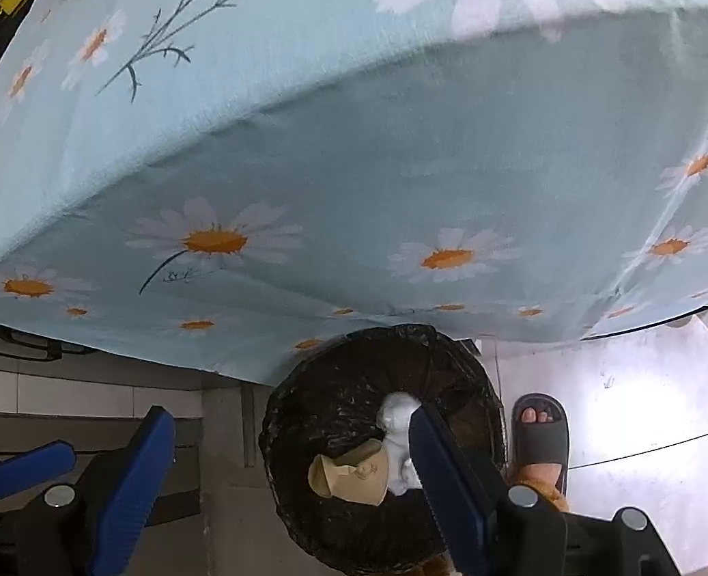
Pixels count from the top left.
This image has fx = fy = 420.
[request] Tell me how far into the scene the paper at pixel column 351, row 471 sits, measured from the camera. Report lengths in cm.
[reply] 43.3
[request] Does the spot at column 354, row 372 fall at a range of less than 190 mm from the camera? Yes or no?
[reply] No.
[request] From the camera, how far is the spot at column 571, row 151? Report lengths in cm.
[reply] 10.2
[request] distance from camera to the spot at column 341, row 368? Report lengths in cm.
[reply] 43.8
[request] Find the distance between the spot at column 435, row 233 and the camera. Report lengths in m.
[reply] 0.152
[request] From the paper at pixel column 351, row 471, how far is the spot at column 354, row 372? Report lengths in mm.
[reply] 112
